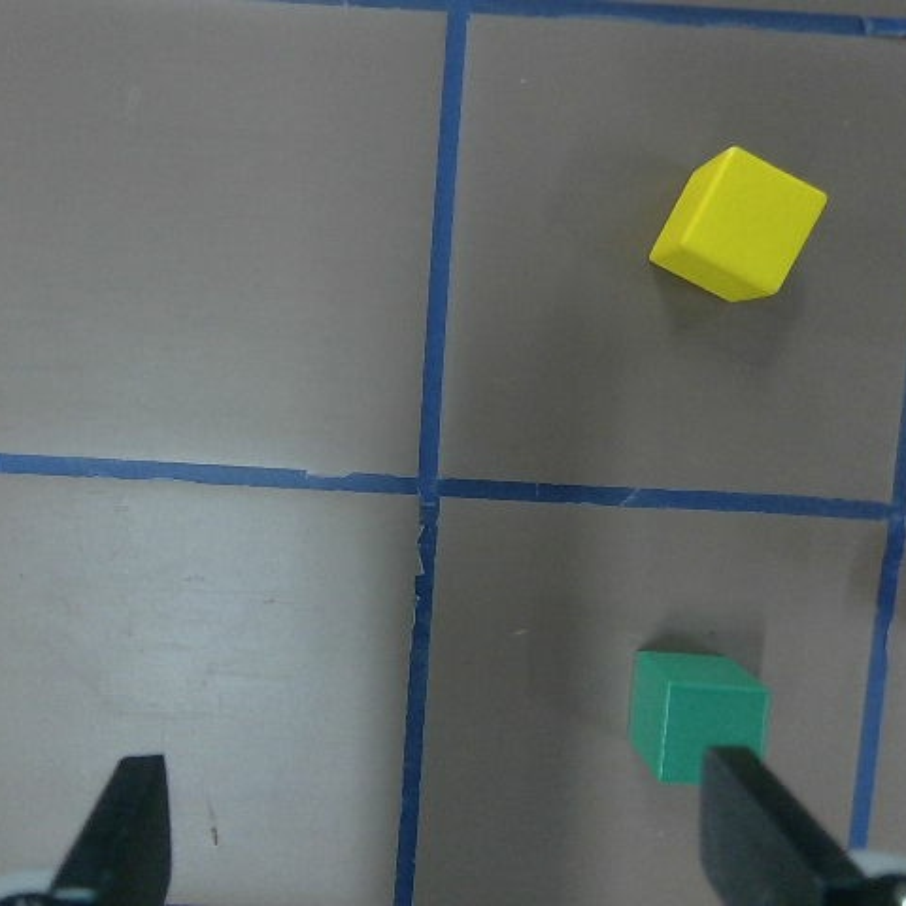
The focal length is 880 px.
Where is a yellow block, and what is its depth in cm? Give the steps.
Location: (742, 218)
Endpoints: (706, 288), (771, 165)
Apparent size = √((771 − 706)² + (288 − 165)²) = 139 px
Actual size ≈ 6.0 cm
Depth = focal length × actual size / apparent size = 880 × 6.0 / 139 = 38.0 cm
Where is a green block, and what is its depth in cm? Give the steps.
Location: (697, 703)
Endpoints: (630, 715), (764, 723)
Apparent size = √((764 − 630)² + (723 − 715)²) = 134 px
Actual size ≈ 6.4 cm
Depth = focal length × actual size / apparent size = 880 × 6.4 / 134 = 42.0 cm
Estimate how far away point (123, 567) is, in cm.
45.5
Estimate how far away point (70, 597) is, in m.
0.457
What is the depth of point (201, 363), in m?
0.445
